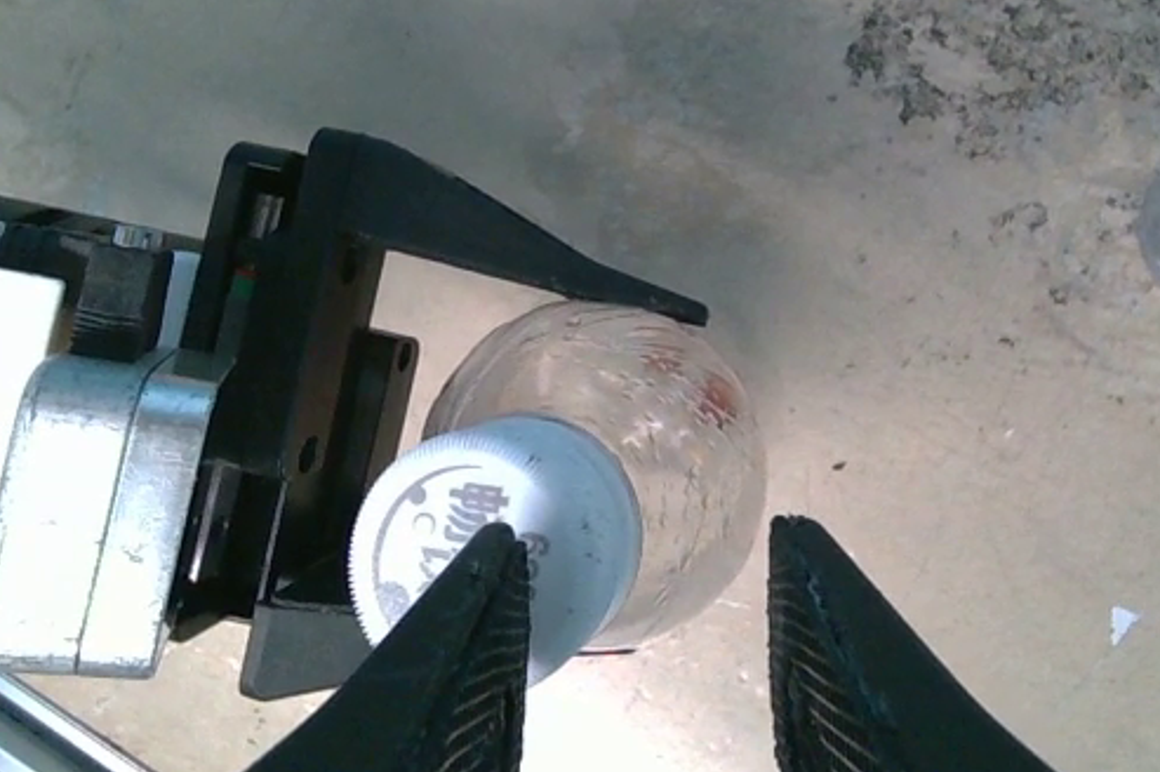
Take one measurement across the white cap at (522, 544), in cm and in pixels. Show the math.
Actual span ≈ 3.2 cm
Edges: (363, 507), (636, 572)
Apparent span = √((636 - 363)² + (572 - 507)²) = 281 px
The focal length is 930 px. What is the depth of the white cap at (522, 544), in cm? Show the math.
Distance = focal length · actual span / apparent span = 930 · 3.2 / 281 = 10.6 cm
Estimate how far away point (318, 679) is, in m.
0.184
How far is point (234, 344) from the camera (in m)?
0.177
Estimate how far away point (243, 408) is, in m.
0.175
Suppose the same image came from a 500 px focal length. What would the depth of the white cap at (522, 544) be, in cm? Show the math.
Distance = focal length · actual span / apparent span = 500 · 3.2 / 281 = 5.7 cm
